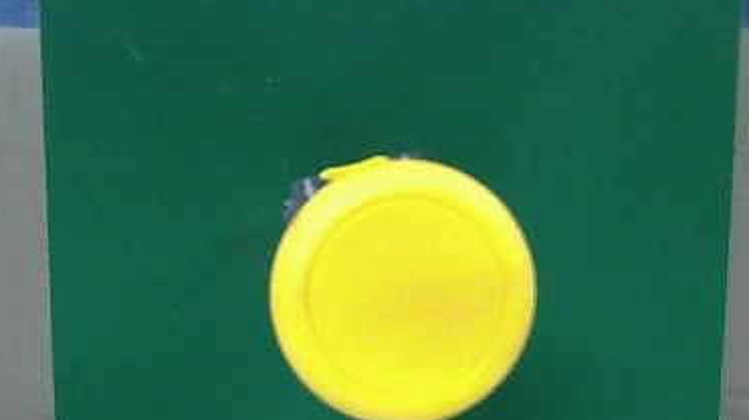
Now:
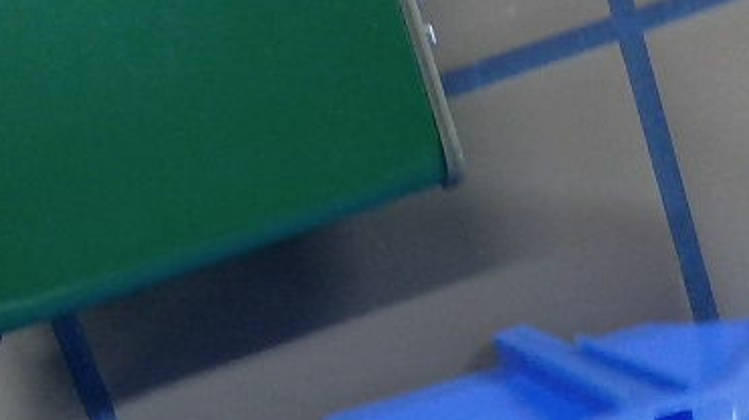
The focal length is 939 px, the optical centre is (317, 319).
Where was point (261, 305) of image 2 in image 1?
out of view
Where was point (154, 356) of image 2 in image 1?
out of view
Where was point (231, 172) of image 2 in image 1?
out of view
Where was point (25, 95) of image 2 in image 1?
out of view
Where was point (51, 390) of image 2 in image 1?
out of view
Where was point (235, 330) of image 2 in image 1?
out of view
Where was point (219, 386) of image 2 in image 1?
out of view
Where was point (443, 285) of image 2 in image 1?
out of view
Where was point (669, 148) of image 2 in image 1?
out of view
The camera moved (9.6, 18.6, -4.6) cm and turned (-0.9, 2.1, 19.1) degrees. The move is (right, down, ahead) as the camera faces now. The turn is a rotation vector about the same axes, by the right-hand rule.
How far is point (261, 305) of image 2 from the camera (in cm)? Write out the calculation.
Match in image 1: out of view, so can't triangulate
Depth by eye: about 35.6 cm
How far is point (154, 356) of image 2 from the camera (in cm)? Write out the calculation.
Match in image 1: out of view, so can't triangulate
Depth by eye: about 35.4 cm
